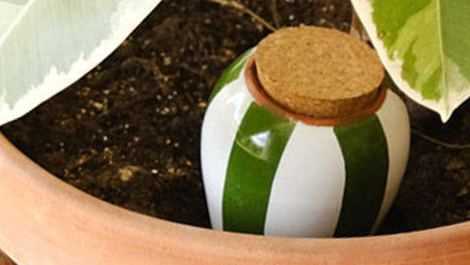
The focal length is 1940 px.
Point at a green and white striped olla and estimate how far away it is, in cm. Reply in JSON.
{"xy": [297, 164], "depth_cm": 64.9}
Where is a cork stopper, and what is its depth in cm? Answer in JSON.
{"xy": [320, 73], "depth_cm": 66.6}
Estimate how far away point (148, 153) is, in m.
0.713
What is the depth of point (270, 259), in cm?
60.6
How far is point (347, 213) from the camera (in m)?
0.661
